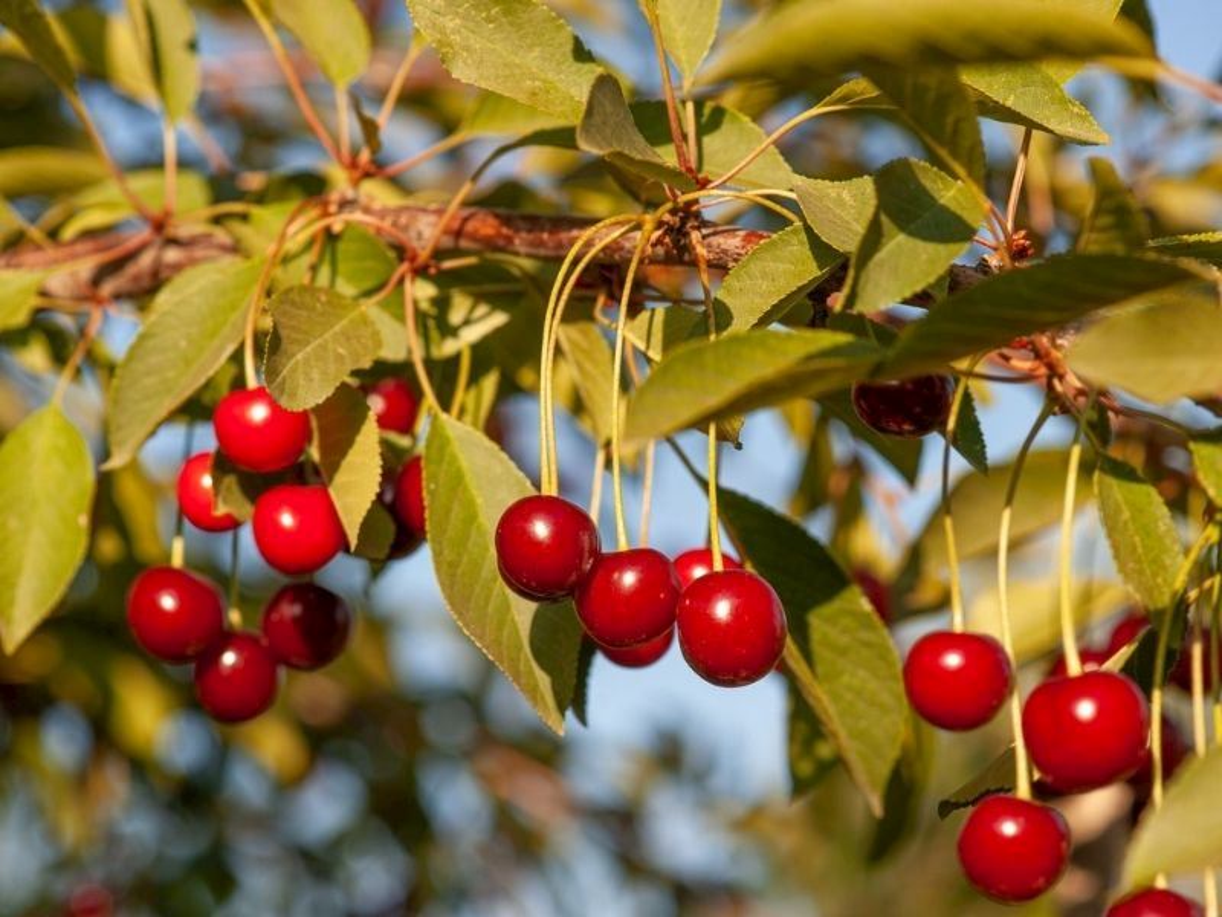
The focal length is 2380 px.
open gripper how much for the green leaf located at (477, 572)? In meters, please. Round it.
0.02 m

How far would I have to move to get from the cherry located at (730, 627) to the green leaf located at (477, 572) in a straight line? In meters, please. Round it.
0.07 m

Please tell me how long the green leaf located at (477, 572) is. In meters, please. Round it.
0.06 m

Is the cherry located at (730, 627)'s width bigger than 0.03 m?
no

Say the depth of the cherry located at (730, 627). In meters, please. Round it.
0.37 m

